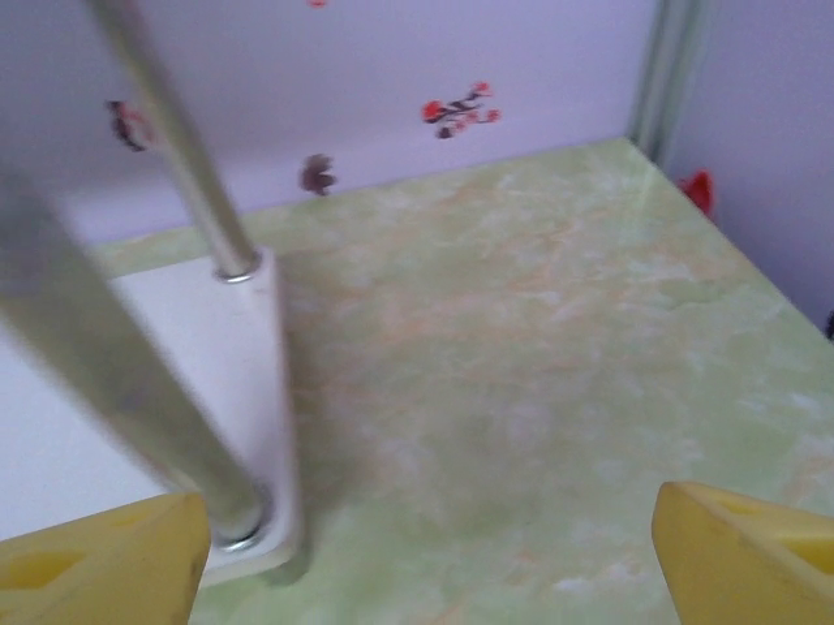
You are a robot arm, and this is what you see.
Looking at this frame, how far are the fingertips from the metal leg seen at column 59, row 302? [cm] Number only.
9.6
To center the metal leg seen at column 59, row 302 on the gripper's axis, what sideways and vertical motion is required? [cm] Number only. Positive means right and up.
-8.5, 2.6
